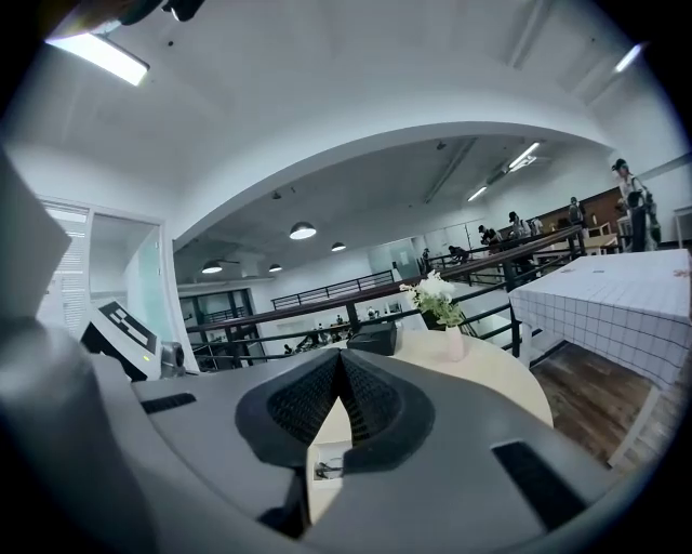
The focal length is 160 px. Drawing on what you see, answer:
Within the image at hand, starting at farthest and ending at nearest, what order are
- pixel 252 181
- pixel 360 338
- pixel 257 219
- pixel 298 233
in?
pixel 257 219 > pixel 298 233 > pixel 252 181 > pixel 360 338

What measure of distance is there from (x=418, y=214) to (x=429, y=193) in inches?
31.57

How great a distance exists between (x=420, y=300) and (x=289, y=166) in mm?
1191

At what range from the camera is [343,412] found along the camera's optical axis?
0.378 metres

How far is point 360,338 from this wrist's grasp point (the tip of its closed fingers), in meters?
0.655

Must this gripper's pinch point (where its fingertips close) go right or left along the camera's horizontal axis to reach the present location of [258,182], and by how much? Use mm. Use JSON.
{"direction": "left", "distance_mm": 648}

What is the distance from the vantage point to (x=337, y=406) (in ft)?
1.329

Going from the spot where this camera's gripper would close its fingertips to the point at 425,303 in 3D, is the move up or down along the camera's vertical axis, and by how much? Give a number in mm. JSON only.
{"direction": "down", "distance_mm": 54}

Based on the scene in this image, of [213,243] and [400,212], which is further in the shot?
[400,212]

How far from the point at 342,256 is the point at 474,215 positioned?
470.8 cm

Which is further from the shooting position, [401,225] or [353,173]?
[401,225]

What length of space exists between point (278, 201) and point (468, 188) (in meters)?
5.533

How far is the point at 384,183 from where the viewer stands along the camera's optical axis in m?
3.651

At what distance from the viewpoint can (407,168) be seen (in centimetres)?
318.2

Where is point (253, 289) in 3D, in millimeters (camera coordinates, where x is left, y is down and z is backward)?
(3409, 671, -5674)

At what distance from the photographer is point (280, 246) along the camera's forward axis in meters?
5.434

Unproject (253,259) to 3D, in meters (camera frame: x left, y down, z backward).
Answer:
(2.532, -0.346, -4.222)

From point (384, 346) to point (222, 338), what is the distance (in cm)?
588.5

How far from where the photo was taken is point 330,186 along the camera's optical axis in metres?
3.326

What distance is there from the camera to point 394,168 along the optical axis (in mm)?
3136

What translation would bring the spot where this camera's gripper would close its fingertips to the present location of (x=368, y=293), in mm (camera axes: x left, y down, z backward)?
(-168, 98, -993)

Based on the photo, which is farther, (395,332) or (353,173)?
(353,173)

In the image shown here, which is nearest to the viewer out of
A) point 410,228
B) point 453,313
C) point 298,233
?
point 453,313

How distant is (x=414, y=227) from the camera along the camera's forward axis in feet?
16.566

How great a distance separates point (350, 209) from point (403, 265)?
8.603 ft

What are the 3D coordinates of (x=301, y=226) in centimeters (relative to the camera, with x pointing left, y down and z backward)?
(68.7, -71.2, -250.5)

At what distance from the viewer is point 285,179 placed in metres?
1.145
